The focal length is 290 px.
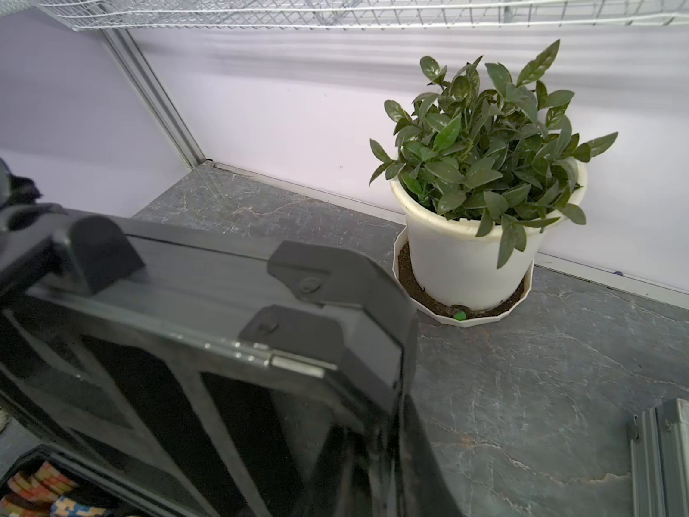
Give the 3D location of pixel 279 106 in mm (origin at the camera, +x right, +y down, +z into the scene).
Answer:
(-95, -214, 444)

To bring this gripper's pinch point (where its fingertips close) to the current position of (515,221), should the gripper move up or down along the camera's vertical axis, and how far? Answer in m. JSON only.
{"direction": "up", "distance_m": 0.071}

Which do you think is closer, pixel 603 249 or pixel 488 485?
pixel 488 485

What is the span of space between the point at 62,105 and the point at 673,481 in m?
0.79

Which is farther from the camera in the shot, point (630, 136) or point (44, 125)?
point (44, 125)

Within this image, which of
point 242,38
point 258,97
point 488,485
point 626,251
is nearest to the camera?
point 488,485

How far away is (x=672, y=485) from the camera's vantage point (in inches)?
6.80

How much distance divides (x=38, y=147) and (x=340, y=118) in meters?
0.46

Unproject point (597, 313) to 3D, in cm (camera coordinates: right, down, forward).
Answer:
(26.9, 5.4, 28.4)

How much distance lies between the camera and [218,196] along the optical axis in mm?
570

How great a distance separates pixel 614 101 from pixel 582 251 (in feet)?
0.54

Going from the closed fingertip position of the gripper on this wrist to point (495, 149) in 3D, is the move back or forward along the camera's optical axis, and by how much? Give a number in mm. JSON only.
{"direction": "forward", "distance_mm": 89}

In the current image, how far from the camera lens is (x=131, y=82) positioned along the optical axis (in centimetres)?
52.6

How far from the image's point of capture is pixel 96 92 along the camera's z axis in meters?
0.50

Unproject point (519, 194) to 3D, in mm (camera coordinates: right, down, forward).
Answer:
(119, -40, 185)

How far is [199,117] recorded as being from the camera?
0.58 meters

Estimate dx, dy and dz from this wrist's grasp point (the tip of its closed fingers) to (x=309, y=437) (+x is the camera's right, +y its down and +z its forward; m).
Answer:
(-0.022, 0.017, 0.021)

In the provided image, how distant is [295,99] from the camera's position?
0.42m

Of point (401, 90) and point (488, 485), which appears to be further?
point (401, 90)

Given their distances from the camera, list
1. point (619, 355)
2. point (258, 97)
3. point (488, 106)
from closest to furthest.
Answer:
point (488, 106) < point (619, 355) < point (258, 97)

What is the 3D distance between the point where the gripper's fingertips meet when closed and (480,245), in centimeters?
16.5

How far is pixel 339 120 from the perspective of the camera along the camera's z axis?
397 millimetres

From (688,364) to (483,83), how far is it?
0.997ft

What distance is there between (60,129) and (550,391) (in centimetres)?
73.2

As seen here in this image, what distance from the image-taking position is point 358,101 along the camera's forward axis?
0.36 m

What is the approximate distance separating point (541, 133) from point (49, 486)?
0.46 meters

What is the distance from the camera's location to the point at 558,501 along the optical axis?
21.3 centimetres
